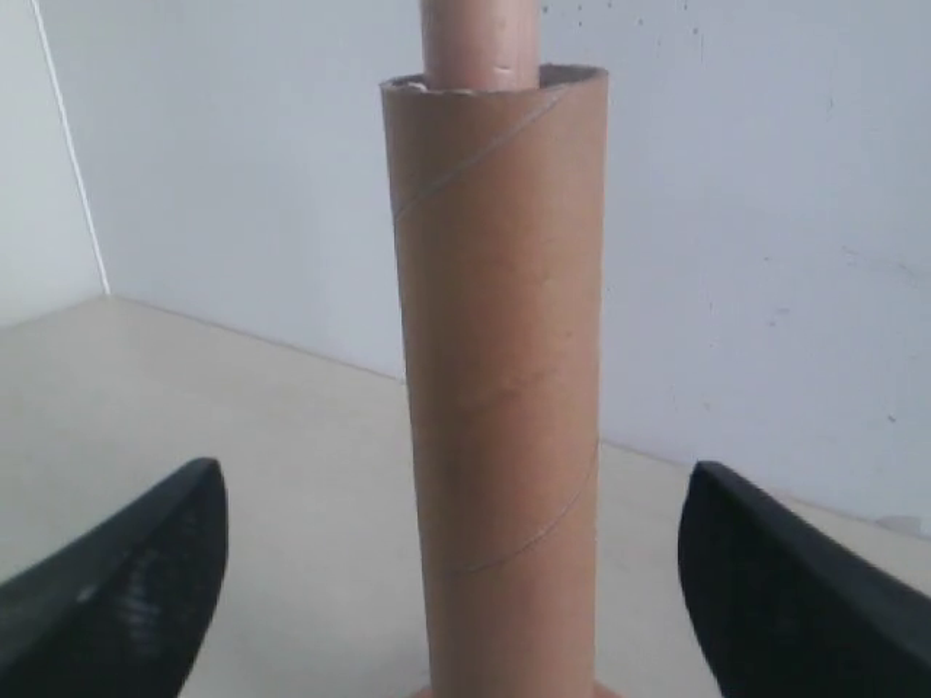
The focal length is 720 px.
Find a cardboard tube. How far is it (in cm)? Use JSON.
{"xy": [496, 170], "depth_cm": 14.5}
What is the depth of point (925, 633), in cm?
7.2
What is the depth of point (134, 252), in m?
0.79
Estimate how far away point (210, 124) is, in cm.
63.2
